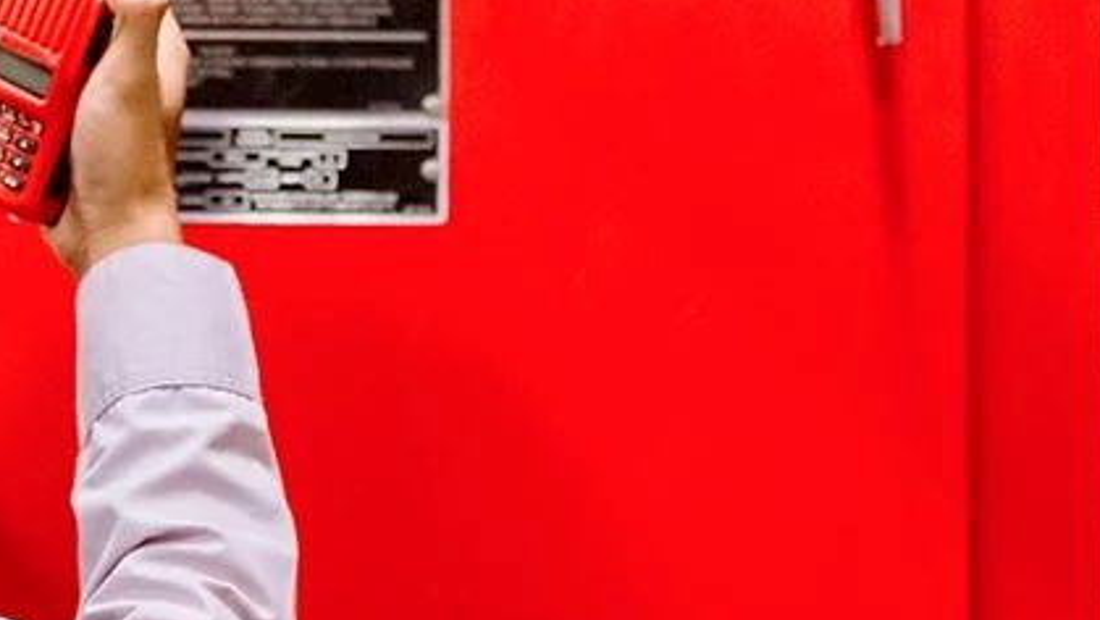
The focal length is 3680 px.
Prompt: Range to the shirt cuff at pixel [158, 327]?
Response: 4.9 feet, roughly.

Prompt: distance camera the red walkie-talkie at pixel [51, 19]
Response: Around 5.1 feet.

Prompt: Looking at this photo, what's the depth of the spot at pixel [77, 127]?
Response: The camera is 5.1 feet from the spot at pixel [77, 127].

